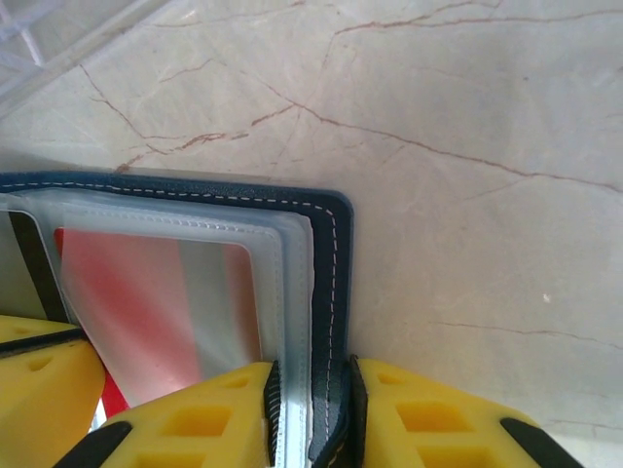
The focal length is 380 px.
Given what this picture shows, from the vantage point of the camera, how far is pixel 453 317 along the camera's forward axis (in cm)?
8.2

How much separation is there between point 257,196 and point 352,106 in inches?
1.07

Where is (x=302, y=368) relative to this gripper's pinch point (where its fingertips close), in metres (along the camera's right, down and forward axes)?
(-0.003, -0.004, -0.003)

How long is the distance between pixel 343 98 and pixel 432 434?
60 mm

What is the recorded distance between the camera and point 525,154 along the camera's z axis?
0.07m

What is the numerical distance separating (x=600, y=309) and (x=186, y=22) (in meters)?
0.10

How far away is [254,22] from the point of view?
7.1cm

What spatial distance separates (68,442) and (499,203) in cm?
10.9

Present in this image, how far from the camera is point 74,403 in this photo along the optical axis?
9.3 centimetres

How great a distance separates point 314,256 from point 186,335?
0.132ft

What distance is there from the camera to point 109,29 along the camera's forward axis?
80mm

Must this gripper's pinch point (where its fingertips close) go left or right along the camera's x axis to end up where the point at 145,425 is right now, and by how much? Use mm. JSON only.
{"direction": "left", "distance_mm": 28}

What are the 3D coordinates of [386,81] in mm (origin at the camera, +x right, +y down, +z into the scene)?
(14, -28, 69)

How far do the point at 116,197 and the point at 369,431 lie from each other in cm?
7.4

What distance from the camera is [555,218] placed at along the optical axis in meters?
0.07

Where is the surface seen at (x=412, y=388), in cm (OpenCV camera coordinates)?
(2.0, 3.0, 7.4)

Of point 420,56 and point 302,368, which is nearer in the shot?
point 420,56

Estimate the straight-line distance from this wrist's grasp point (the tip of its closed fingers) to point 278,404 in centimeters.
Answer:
1.1

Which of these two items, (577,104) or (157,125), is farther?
(157,125)

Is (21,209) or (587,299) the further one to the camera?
(21,209)

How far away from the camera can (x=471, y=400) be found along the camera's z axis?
0.226ft

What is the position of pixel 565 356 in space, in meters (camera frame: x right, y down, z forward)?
(0.054, 0.025, 0.079)

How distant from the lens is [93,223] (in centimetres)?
8.9

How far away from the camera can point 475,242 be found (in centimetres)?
7.5
